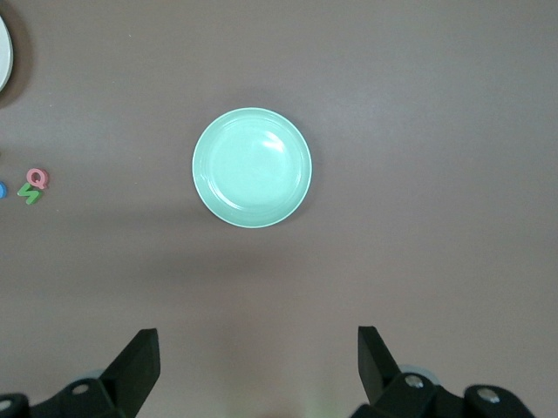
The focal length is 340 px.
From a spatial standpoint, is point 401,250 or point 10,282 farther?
point 10,282

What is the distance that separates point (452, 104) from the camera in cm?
54.8

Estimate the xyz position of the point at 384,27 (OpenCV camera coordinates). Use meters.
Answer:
(0.165, -0.292, 0.533)

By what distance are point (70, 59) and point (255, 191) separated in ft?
1.247

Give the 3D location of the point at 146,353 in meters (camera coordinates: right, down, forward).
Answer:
(-0.054, 0.058, 0.135)

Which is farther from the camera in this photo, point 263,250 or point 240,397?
point 240,397

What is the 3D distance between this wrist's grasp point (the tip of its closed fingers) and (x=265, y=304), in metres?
0.470

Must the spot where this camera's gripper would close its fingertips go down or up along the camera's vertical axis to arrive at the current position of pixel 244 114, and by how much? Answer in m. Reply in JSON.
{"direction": "up", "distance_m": 0.217}

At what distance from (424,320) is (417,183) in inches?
9.92

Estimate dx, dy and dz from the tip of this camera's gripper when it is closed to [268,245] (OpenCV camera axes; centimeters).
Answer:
(-1.1, 0.2, 43.7)

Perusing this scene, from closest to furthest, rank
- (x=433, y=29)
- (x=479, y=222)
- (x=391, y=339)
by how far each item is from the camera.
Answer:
(x=433, y=29), (x=479, y=222), (x=391, y=339)

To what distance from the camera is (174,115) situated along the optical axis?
570 mm

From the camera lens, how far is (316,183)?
58.0 cm

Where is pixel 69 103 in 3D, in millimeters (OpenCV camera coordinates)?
(-363, -184, 572)

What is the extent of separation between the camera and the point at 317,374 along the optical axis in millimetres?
640

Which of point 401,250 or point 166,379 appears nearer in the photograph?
point 401,250

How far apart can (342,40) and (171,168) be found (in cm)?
35.5

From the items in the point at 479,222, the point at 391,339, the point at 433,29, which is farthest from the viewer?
the point at 391,339

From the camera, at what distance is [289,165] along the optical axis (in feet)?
1.880

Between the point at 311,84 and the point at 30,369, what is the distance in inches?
30.10

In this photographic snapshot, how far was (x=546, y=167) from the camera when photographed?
0.558 m

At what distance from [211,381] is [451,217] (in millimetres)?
541

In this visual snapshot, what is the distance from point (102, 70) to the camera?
0.561 metres

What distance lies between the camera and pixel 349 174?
57.5 cm

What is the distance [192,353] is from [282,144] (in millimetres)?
427

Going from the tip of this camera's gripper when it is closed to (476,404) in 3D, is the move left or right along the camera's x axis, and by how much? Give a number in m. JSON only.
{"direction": "right", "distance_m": 0.065}

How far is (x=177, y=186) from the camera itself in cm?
59.0
